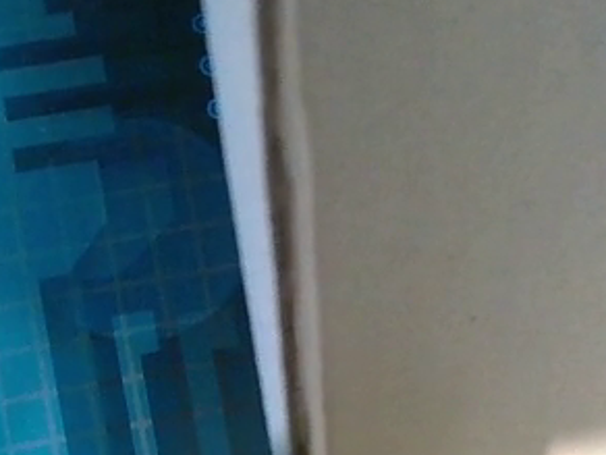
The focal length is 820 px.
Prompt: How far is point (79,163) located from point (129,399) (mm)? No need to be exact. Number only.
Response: 196

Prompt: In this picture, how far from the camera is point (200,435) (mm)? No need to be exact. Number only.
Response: 641

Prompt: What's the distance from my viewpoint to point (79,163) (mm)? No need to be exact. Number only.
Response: 673

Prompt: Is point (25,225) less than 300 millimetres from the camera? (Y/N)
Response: N

